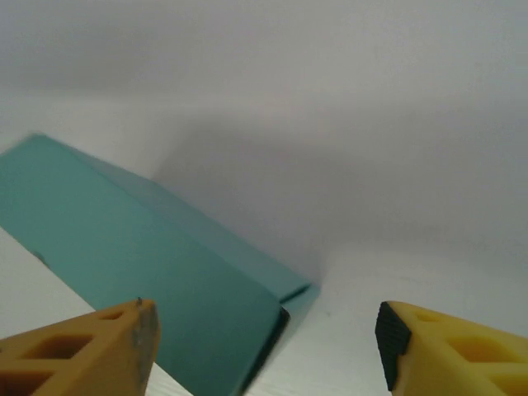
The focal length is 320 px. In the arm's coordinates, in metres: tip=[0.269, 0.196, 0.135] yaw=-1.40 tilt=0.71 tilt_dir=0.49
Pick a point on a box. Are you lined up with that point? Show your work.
Box: at (124, 239)
Spot straight below the gripper: (285, 310)
Offset right in the image ≈ -0.068 m
Offset up in the image ≈ 0.026 m
Image right, in the arm's axes = (cos(yaw), sin(yaw)) = (cos(-1.40), sin(-1.40)) = (0.170, -0.985)
Image up, in the arm's axes = (-sin(yaw), cos(yaw)) = (0.985, 0.170)
Move = offset right · image right + offset up · image up = -0.068 · (0.170, -0.985) + 0.026 · (0.985, 0.170) = (0.014, 0.071) m
New position = tip + move = (0.269, 0.196) + (0.014, 0.071) = (0.283, 0.267) m
Distance to move = √(0.014² + 0.071²) = 0.072 m
Lined up (within 0.02 m)? 0.072 ≥ 0.02, so no
